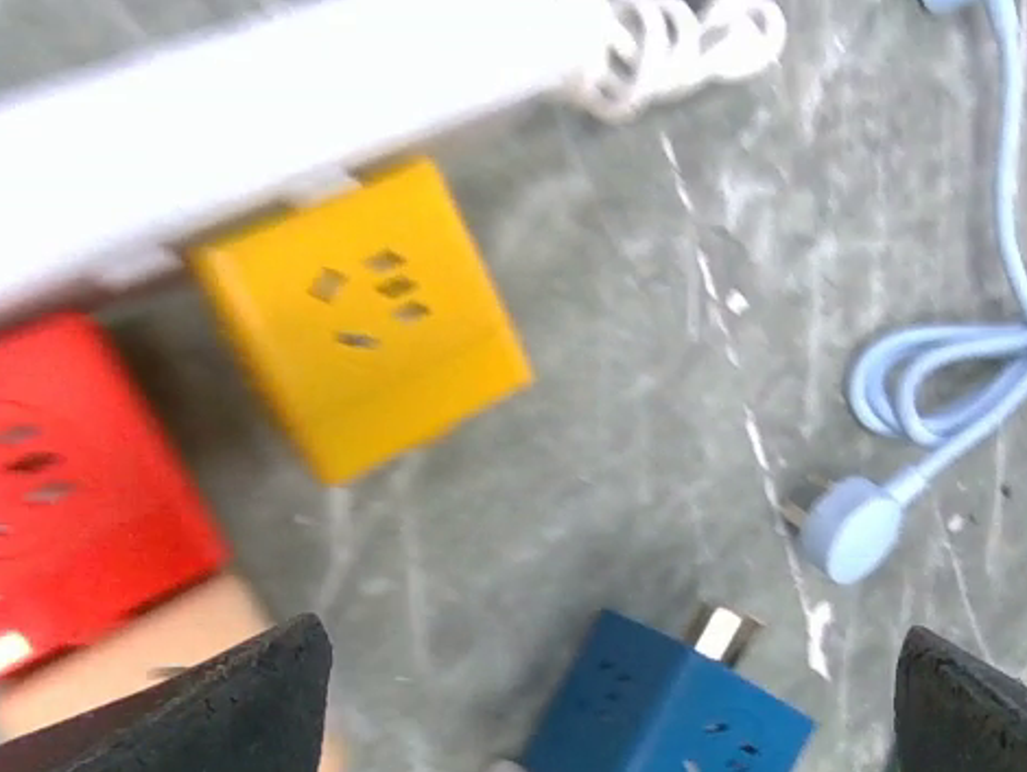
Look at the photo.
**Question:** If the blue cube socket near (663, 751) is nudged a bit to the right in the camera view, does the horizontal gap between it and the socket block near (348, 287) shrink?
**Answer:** No.

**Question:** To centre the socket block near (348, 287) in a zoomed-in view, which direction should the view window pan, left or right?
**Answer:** Left.

